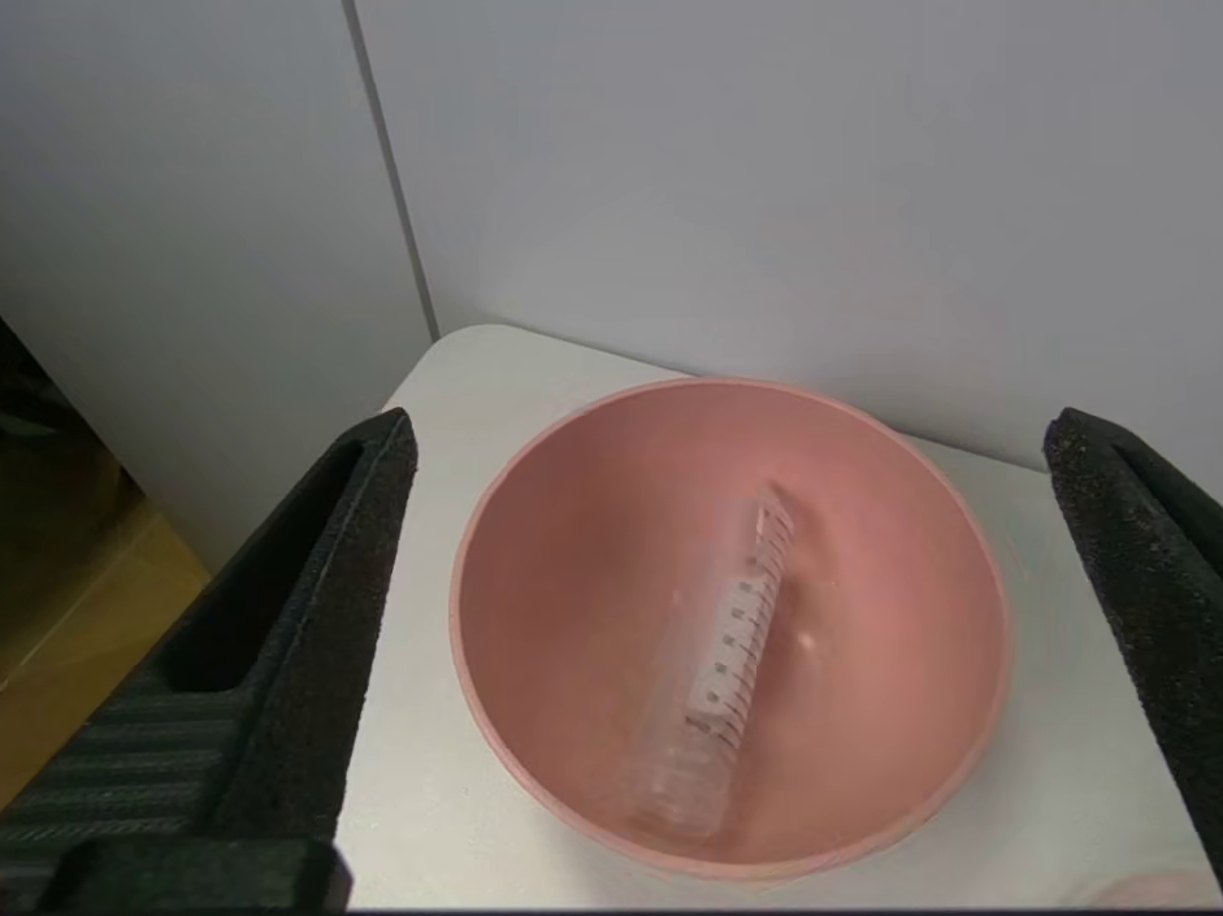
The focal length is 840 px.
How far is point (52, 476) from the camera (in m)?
1.292
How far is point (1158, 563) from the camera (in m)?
0.093
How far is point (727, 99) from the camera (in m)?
0.271
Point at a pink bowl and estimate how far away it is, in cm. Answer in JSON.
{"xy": [589, 534], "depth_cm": 28.2}
